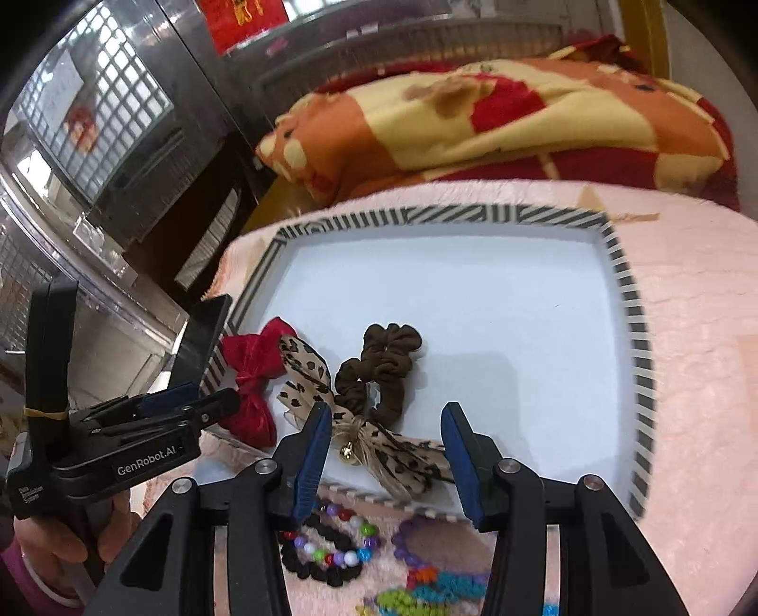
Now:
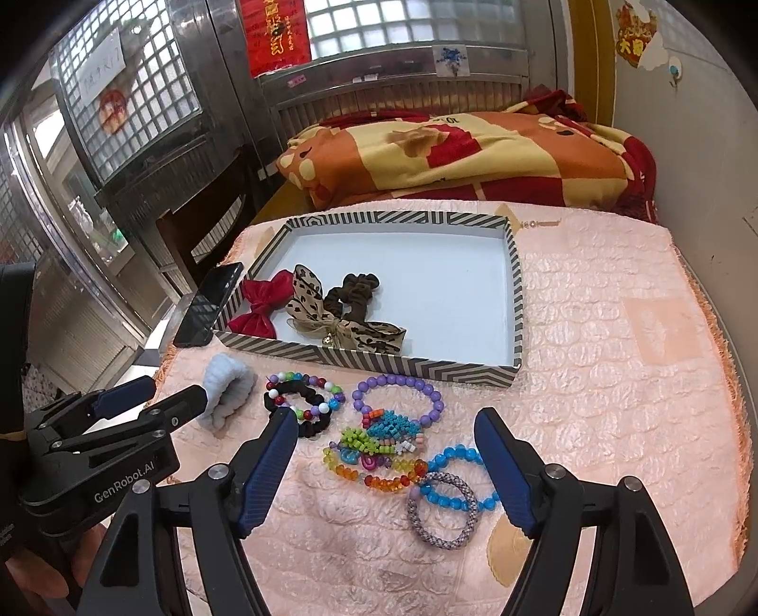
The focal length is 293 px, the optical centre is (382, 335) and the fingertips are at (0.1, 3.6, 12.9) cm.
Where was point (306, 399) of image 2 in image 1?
[326, 539]
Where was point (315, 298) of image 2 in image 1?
[318, 389]
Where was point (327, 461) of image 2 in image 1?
out of view
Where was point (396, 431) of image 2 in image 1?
[455, 598]
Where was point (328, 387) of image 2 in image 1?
[357, 525]
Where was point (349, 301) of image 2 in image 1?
[375, 381]
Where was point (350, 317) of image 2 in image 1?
[378, 415]
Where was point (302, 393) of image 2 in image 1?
[320, 531]
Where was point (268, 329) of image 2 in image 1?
[263, 418]
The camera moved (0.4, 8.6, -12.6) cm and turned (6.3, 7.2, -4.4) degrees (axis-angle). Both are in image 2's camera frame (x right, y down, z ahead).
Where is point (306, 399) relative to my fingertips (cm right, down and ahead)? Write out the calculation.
Match in image 1: (326, 539)
Lens distortion: too large to triangulate
Depth ≈ 26.0 cm
Right of the camera ≈ -6.9 cm
Down from the camera ≈ 5.8 cm
From the fingertips = (right, down, depth) - fingertips = (-6.9, 5.8, 26.0) - (0.1, 3.6, 12.9) = (-7.0, 2.2, 13.1) cm
Between the fingers? no
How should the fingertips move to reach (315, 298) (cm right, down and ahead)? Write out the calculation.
Match in image 1: (318, 389)
Lens distortion: small
Without the rotation = (318, 389) rotated by (-6.3, -7.2, 4.4) degrees = (270, 419)
Disparity in y = 419 - 298 = 121 px
Pixels from centre = 419 - 335 = 84 px
Depth = (focal length * move down - pixels from centre * move ahead) / disparity = (293 * 8.6 - 84 * (-12.6)) / 121 = (2519.8 - (-1058.4)) / 121 = 3578.2 / 121 = 29.6 cm
Right of the camera ≈ -6.9 cm
Down from the camera ≈ -3.9 cm
From the fingertips = (right, down, depth) - fingertips = (-6.9, -3.9, 29.6) - (0.1, 3.6, 12.9) = (-7.0, -7.5, 16.7) cm
Between the fingers? no
